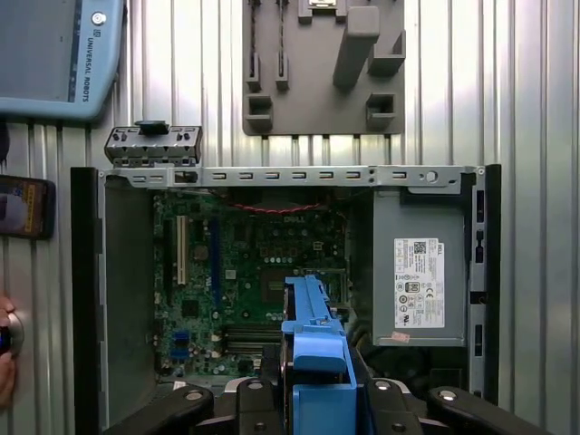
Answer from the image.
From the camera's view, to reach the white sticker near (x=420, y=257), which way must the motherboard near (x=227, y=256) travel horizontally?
Right
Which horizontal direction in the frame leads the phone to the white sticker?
Right
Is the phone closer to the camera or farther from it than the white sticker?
Farther
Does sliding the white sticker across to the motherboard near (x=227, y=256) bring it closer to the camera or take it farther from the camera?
Farther
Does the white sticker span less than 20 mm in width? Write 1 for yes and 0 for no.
0
